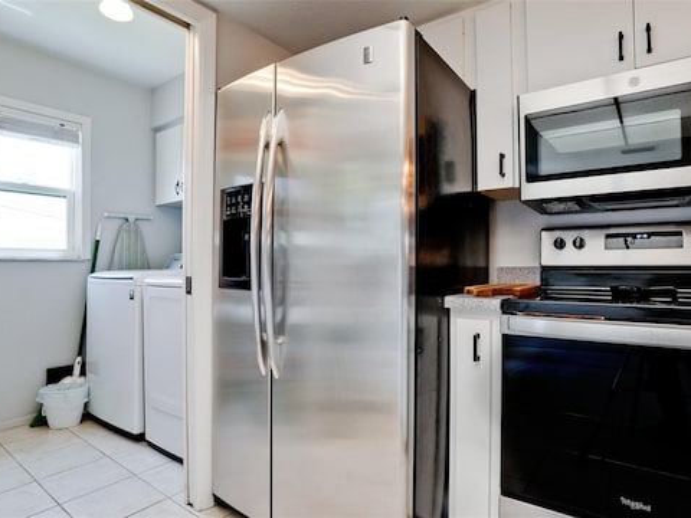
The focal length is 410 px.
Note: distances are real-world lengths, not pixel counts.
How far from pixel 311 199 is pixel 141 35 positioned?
1.94m

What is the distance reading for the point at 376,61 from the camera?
4.23 ft

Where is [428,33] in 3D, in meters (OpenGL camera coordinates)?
(0.39, 1.04, -1.88)

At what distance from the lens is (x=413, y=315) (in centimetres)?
124

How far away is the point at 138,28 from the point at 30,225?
150 centimetres

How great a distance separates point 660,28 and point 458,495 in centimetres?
175

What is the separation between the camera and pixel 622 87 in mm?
1267

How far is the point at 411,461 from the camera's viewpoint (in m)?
1.24

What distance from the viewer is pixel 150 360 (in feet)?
7.96

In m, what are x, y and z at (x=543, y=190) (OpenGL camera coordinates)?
(0.72, 0.25, -1.44)

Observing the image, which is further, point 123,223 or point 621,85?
point 123,223

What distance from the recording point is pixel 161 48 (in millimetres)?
2715

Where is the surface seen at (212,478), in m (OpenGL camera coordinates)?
(-0.56, -0.94, -1.82)

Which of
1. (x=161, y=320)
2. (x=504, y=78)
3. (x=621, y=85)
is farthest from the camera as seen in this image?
(x=161, y=320)

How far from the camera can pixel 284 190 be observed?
1.51 metres

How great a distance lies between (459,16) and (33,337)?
318 cm

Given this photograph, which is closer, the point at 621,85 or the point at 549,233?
the point at 621,85

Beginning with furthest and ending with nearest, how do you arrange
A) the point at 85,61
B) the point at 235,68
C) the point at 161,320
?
1. the point at 85,61
2. the point at 161,320
3. the point at 235,68

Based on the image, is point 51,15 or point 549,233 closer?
point 549,233

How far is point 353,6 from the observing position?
72.4 inches

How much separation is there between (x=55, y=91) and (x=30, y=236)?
999mm

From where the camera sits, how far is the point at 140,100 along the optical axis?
3.36 metres

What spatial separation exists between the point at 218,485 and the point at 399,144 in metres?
1.58
